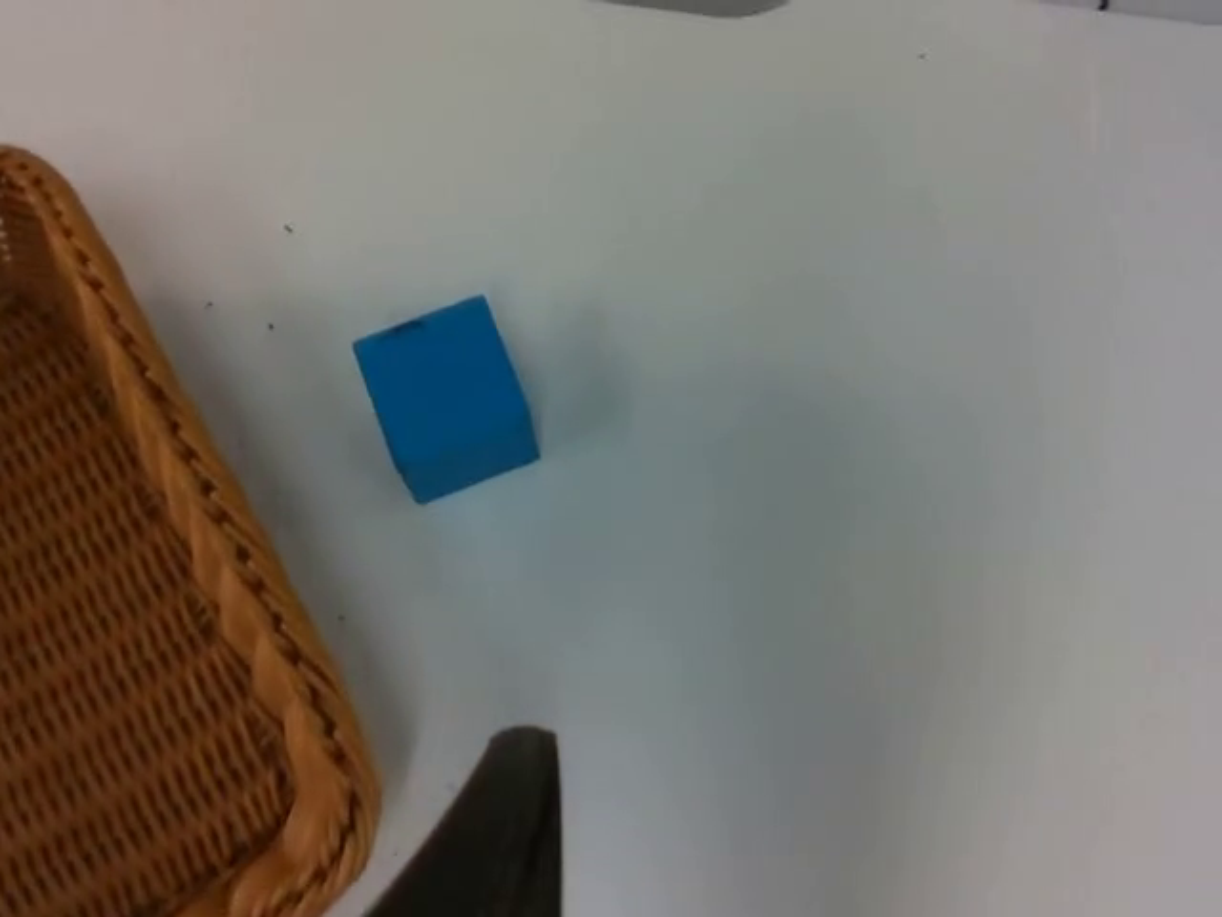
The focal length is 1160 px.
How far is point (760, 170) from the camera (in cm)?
48.4
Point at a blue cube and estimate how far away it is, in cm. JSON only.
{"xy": [445, 398], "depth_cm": 39.9}
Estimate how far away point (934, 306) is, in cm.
46.2
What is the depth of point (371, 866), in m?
0.40
